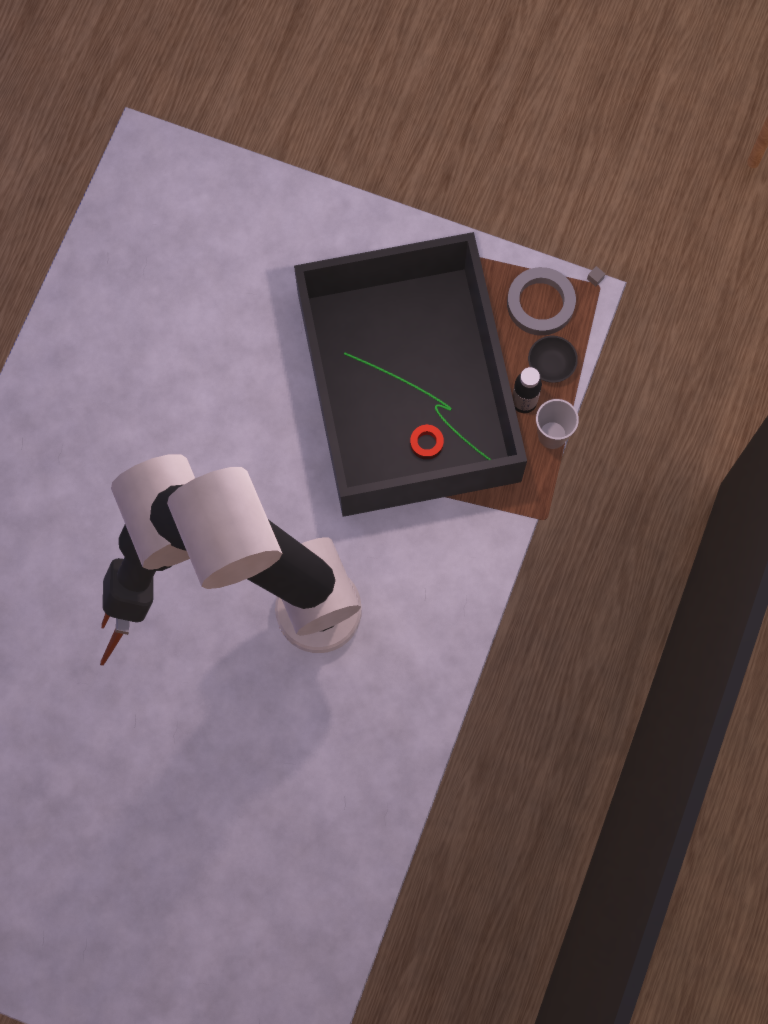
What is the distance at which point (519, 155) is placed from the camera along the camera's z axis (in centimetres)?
385.5

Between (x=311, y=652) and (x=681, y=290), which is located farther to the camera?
(x=681, y=290)

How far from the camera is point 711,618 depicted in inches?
113.58

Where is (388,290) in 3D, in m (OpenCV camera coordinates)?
(0.008, -0.376, 2.848)

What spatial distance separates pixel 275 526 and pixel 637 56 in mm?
2186

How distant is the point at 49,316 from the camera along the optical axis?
9.323 feet

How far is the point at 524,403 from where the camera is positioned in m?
2.74

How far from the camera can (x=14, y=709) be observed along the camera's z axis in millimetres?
2667

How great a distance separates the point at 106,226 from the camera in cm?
288.5

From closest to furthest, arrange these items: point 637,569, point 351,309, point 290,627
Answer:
point 290,627 < point 351,309 < point 637,569

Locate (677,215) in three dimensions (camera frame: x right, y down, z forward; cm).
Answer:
(66.8, -67.4, 381.5)

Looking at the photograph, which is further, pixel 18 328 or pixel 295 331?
pixel 18 328

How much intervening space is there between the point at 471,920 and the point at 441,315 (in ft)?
4.26

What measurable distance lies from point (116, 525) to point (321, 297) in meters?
0.52

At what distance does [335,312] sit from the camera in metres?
2.84

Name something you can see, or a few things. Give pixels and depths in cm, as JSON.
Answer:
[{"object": "bottle", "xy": [527, 390], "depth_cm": 269.9}, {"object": "bowl", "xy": [553, 358], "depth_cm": 281.4}]

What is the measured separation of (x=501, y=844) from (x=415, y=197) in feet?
4.80

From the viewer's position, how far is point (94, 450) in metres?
2.78
